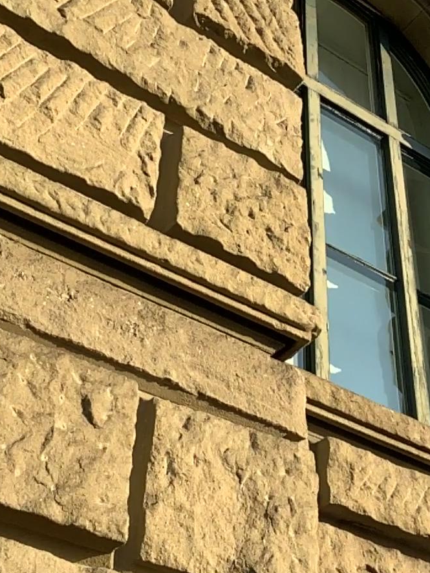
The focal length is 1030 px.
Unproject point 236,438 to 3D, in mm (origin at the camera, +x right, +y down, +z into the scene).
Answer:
(59, 395, 2692)

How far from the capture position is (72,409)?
239 cm

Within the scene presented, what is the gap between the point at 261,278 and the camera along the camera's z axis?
3102mm

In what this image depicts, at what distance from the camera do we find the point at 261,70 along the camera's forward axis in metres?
3.69

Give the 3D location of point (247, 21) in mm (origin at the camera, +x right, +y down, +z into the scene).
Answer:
(119, -983, 3802)

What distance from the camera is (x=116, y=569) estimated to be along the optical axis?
2290mm

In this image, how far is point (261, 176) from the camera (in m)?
3.36

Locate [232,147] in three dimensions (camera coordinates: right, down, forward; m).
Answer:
(0.06, -0.45, 3.36)

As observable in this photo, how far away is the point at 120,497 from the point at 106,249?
0.74 meters

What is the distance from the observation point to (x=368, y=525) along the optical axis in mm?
3221

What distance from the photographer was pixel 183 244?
9.75ft

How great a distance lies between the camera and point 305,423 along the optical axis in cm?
320

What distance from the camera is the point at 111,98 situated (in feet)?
10.2
